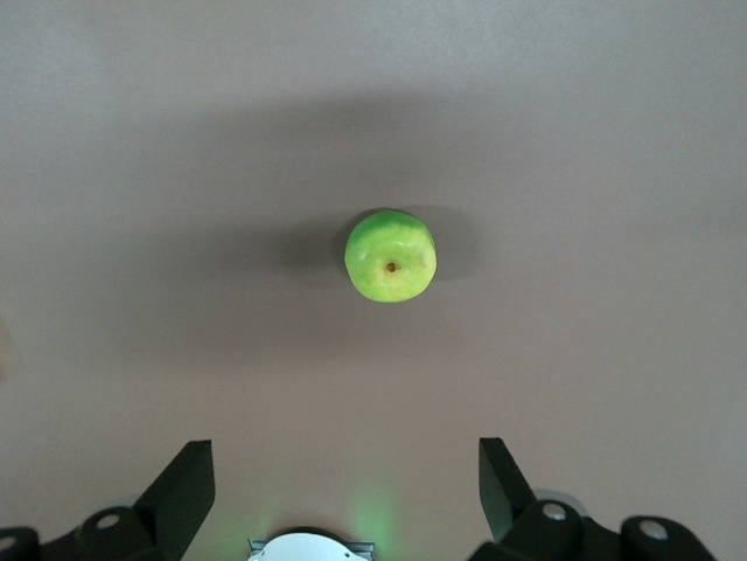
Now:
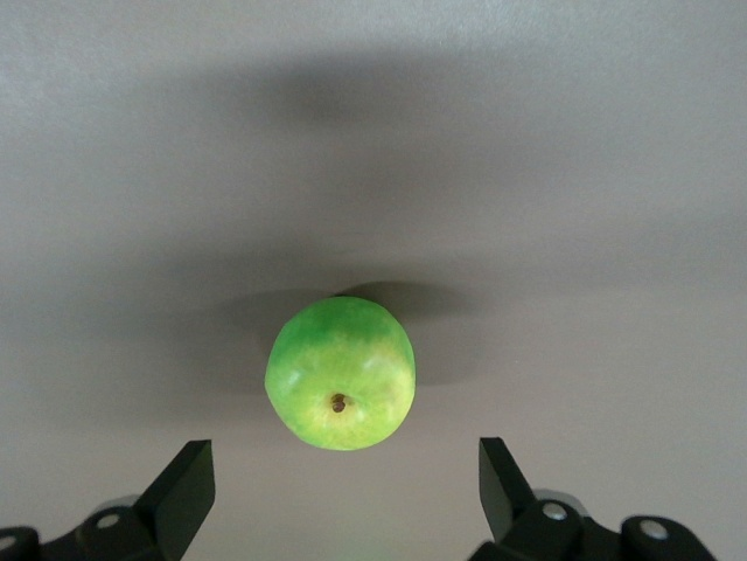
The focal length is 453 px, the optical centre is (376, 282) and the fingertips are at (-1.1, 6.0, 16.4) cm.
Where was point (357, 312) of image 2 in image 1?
[402, 215]
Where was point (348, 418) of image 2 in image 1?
[397, 276]
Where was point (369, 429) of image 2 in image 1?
[410, 284]
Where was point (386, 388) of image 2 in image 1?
[421, 257]
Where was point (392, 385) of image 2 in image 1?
[424, 255]
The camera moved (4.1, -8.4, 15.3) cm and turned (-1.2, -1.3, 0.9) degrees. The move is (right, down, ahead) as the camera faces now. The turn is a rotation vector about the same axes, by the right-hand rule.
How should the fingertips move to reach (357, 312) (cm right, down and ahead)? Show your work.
In image 1: (402, 215)
Lens distortion: small
Corrected for the turn = (402, 215) rotated by (1.2, 1.3, -0.9) degrees = (411, 205)
Parallax in y = 205 − 312 = -107 px
Pixels from centre = 205 − 282 = -77 px
Depth = (focal length × move down − pixels from centre × move ahead) / parallax = (453 × (-8.4) − (-77) × 15.3) / (-107) = (-3805.2 − (-1178.1)) / (-107) = -2627.1 / (-107) = 24.6 cm
Right of the camera = (x − centre x) × depth / focal length = (357 − 376) × 24.6 / 453 = -1.0 cm
Down from the camera = (y − centre y) × depth / focal length = (312 − 282) × 24.6 / 453 = 1.6 cm
From the fingertips = (right, down, depth) − fingertips = (-1.0, 1.6, 24.6) − (-1.1, 6.0, 16.4) = (0.1, -4.4, 8.2) cm
Would the fingertips close on that exact spot? no
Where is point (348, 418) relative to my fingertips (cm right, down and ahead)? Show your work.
In image 1: (397, 276)
Lens distortion: small
Corrected for the turn = (397, 276) rotated by (1.2, 1.3, -0.9) degrees = (407, 266)
Parallax in y = 266 − 418 = -152 px
Pixels from centre = 266 − 282 = -16 px
Depth = (focal length × move down − pixels from centre × move ahead) / parallax = (453 × (-8.4) − (-16) × 15.3) / (-152) = (-3805.2 − (-244.8)) / (-152) = -3560.4 / (-152) = 23.4 cm
Right of the camera = (x − centre x) × depth / focal length = (348 − 376) × 23.4 / 453 = -1.4 cm
Down from the camera = (y − centre y) × depth / focal length = (418 − 282) × 23.4 / 453 = 7.0 cm
From the fingertips = (right, down, depth) − fingertips = (-1.4, 7.0, 23.4) − (-1.1, 6.0, 16.4) = (-0.3, 1.0, 7.0) cm
Would the fingertips close on that exact spot? no
